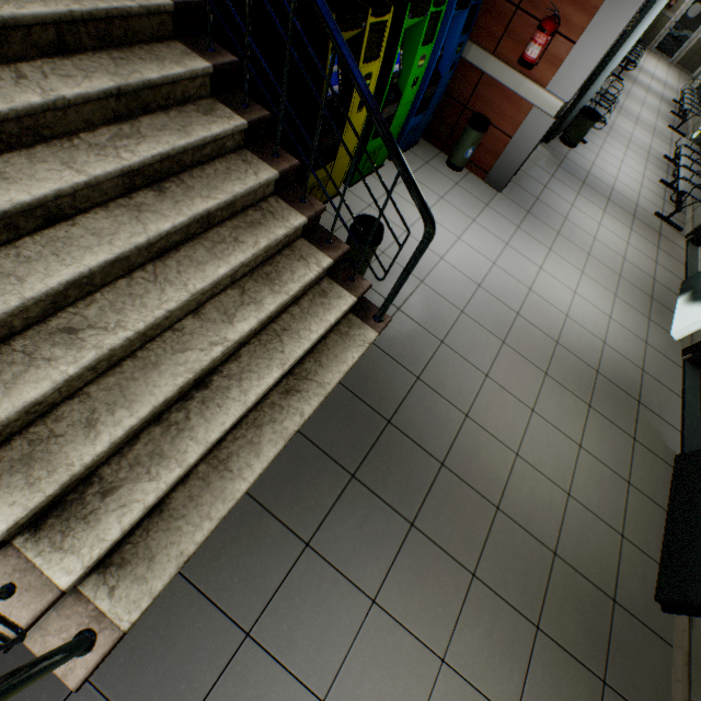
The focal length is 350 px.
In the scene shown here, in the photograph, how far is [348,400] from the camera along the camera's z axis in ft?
8.70

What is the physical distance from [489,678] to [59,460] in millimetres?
2553

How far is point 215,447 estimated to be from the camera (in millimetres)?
2049

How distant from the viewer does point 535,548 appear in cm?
250

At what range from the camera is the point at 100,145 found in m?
1.78

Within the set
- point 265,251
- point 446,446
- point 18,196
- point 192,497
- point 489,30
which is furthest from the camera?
point 489,30

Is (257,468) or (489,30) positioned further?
(489,30)

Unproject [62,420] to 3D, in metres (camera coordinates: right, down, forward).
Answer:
(-1.31, 0.32, 1.59)

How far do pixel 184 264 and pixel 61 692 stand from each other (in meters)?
2.07

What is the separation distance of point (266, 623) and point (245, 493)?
0.67 metres

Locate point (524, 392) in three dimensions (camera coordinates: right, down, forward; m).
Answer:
(1.59, 0.39, 3.21)

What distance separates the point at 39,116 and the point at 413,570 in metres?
3.11

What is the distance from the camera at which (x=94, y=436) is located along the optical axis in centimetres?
160

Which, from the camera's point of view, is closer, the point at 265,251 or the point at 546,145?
the point at 265,251

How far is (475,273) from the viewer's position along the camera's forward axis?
12.7ft

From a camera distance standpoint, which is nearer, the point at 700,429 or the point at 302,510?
the point at 302,510

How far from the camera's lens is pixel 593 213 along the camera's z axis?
550cm

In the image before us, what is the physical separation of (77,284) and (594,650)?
12.1 ft

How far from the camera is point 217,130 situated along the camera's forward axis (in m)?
2.11

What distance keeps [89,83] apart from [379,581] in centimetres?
309

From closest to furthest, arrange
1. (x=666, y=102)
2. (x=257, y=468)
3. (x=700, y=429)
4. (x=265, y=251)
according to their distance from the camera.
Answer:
(x=257, y=468) < (x=265, y=251) < (x=700, y=429) < (x=666, y=102)

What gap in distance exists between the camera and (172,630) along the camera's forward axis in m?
1.74

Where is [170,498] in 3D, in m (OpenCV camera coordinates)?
(-0.96, 0.79, 1.86)
